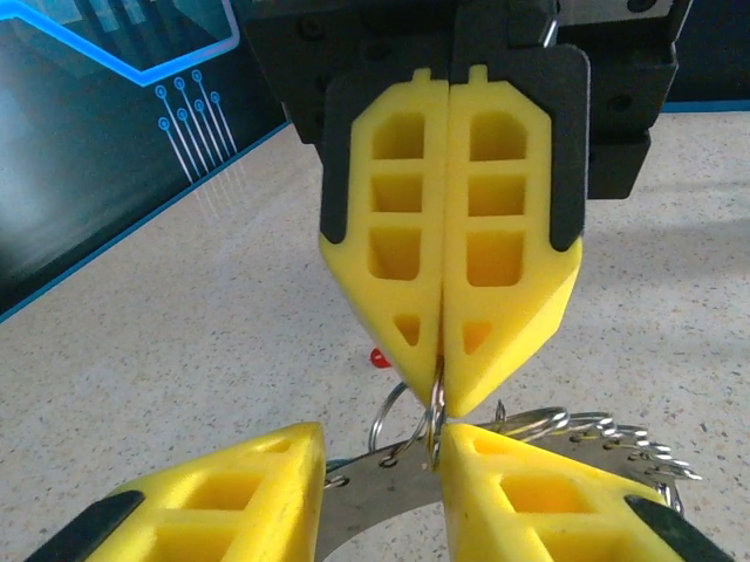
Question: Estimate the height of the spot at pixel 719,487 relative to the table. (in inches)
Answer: about 0.0 in

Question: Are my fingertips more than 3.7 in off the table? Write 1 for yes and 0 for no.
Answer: 1

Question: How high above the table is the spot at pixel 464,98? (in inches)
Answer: about 8.4 in

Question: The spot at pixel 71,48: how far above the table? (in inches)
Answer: about 8.1 in

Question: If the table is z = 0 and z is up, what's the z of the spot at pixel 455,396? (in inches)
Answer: about 6.9 in

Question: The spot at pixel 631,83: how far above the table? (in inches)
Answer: about 8.0 in

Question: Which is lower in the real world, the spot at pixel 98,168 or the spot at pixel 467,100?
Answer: the spot at pixel 98,168

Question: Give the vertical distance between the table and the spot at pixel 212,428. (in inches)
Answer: about 0.0 in

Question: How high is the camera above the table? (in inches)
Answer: about 9.5 in

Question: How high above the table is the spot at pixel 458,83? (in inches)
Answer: about 8.5 in

